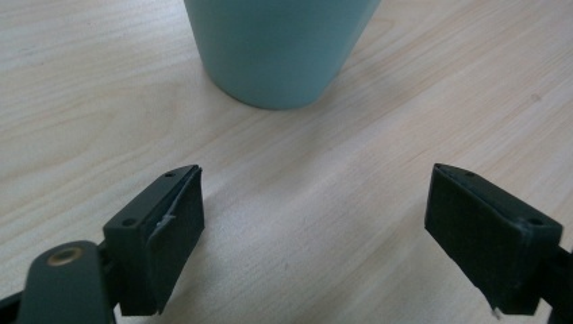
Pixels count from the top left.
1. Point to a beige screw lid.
I can't find the beige screw lid in this picture.
2. How far into the scene is the spot at column 268, row 272, counting from the camera, in cm?
10.8cm
3. Give a pixel on the teal mug, and its distance along the optical axis in cm.
column 280, row 46, 10.1cm
